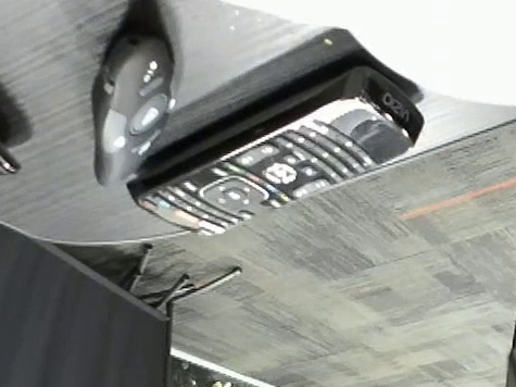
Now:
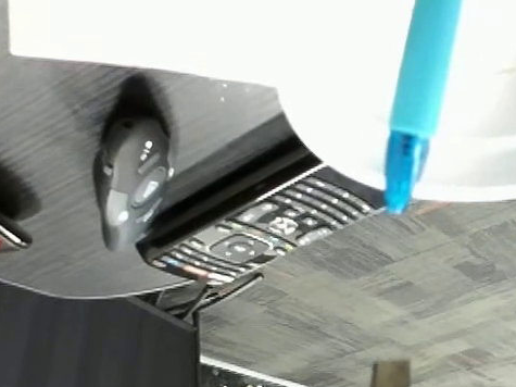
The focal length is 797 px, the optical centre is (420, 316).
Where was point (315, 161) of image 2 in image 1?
[323, 101]
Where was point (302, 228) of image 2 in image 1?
[300, 178]
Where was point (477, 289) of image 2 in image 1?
[455, 300]
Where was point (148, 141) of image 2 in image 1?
[153, 62]
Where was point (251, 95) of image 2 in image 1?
[263, 25]
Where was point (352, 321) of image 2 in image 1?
[327, 323]
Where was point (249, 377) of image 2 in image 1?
[218, 374]
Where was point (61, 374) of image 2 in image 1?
[27, 353]
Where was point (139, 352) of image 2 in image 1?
[109, 338]
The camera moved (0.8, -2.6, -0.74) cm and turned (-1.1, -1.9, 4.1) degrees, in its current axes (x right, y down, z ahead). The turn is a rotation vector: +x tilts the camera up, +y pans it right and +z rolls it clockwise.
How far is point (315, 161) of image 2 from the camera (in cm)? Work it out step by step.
Match in image 1: (323, 101)
Lens distortion: small
Corrected for the turn = (323, 101) rotated by (1.1, 1.9, -4.1) degrees = (334, 92)
Disparity in y = 92 - 161 = -69 px
Pixels from centre = 92 - 316 = -224 px
Depth = (focal length * move down - pixels from centre * move ahead) / disparity = (797 * (-2.6) - (-224) * (-0.74)) / (-69) = (-2072.2 - 165.76) / (-69) = -2237.96 / (-69) = 32.4 cm
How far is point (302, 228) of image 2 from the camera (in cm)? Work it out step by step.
Match in image 1: (300, 178)
Lens distortion: small
Corrected for the turn = (300, 178) rotated by (1.1, 1.9, -4.1) degrees = (316, 171)
Disparity in y = 171 - 228 = -57 px
Pixels from centre = 171 - 316 = -145 px
Depth = (focal length * move down - pixels from centre * move ahead) / disparity = (797 * (-2.6) - (-145) * (-0.74)) / (-57) = (-2072.2 - 107.3) / (-57) = -2179.5 / (-57) = 38.2 cm
